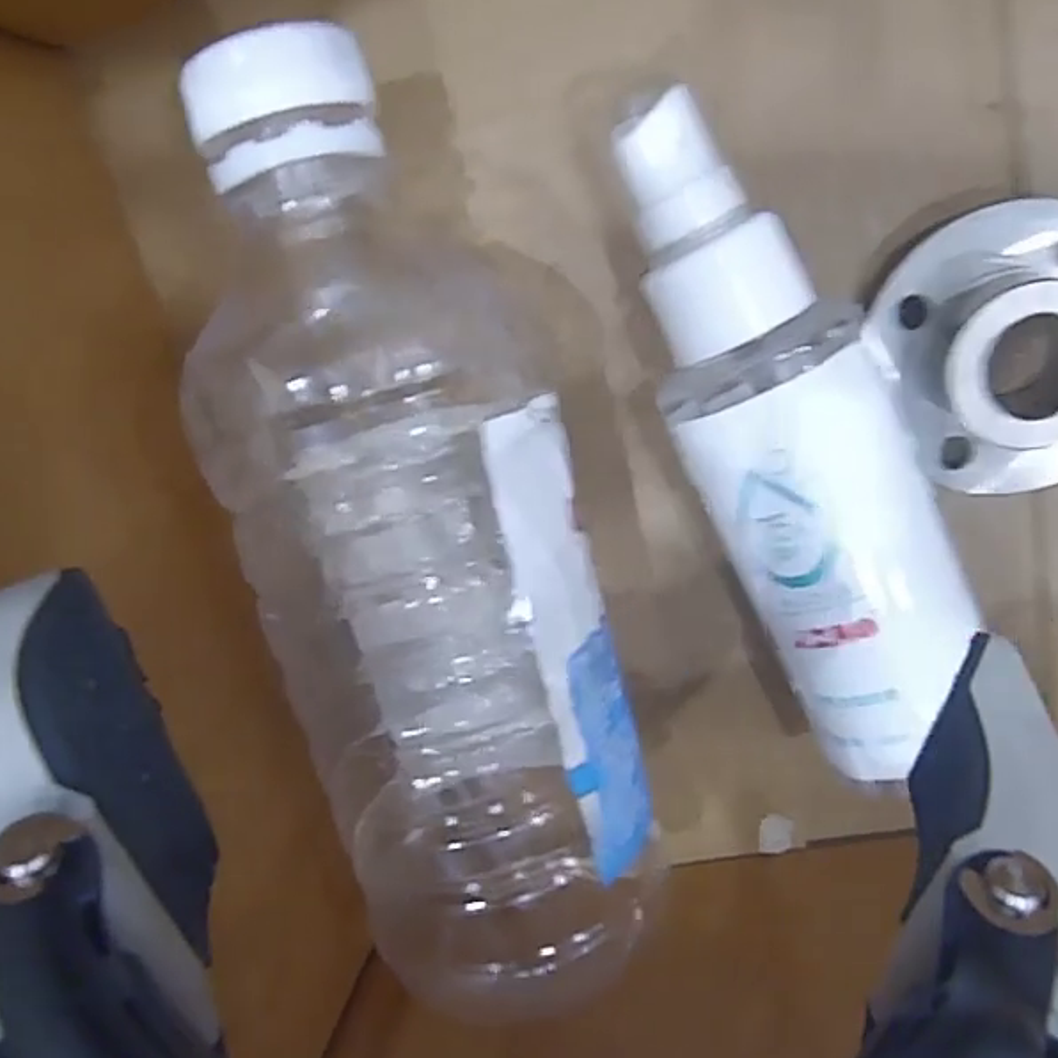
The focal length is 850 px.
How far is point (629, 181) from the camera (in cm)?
14.9
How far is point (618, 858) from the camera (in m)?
0.165
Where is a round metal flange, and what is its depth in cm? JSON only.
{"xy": [1021, 329], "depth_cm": 15.7}
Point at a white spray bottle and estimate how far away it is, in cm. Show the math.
Location: (776, 407)
Endpoints: (689, 472), (890, 391)
Size in pixels = sqrt((890 - 689)^2 + (472 - 391)^2) = 217 px
True size: about 3.7 cm
Depth = focal length * true size / size in pixels = 850 * 3.7 / 217 = 14.5 cm
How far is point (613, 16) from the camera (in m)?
0.157
